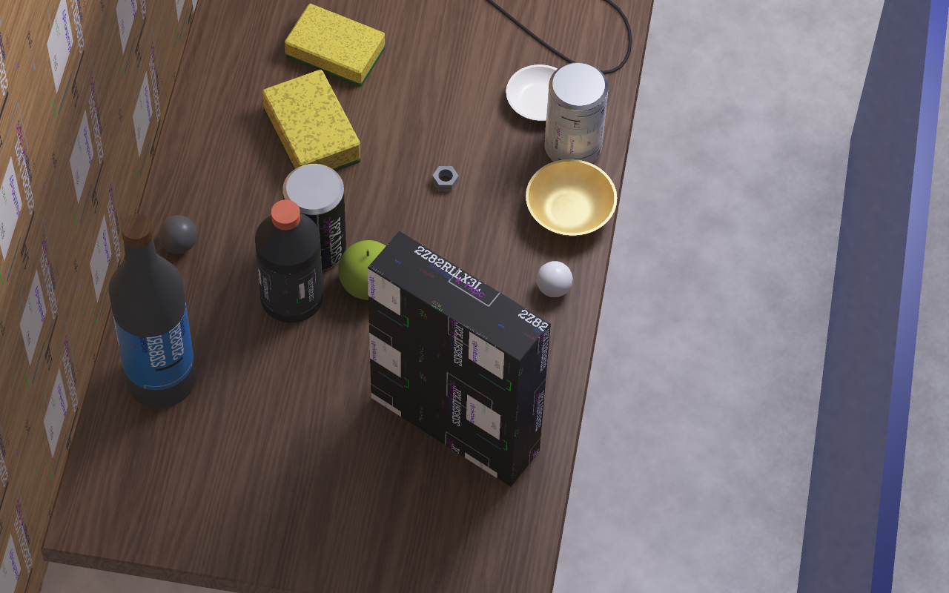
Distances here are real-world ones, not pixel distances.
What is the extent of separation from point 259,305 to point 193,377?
12.3 cm

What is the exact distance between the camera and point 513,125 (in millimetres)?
3054

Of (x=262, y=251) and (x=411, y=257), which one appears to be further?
(x=262, y=251)

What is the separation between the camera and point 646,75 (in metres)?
4.105

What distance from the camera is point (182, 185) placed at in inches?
118.18

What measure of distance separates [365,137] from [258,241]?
0.275 metres

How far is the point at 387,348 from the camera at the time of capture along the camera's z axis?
274.6 centimetres

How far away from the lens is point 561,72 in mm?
2944

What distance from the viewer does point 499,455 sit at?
9.088 feet

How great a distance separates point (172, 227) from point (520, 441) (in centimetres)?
47.7

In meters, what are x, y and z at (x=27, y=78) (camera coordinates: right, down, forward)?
(-0.526, -0.256, 3.127)

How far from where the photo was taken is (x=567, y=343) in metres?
2.904

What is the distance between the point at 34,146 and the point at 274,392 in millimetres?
548

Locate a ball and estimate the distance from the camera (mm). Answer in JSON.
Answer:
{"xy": [554, 279], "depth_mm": 2903}

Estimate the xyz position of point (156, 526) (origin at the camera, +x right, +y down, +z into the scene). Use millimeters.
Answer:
(-332, 241, 2778)

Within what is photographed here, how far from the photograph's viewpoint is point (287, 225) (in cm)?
278.0

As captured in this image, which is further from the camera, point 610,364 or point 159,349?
point 610,364

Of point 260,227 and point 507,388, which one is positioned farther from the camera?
point 260,227
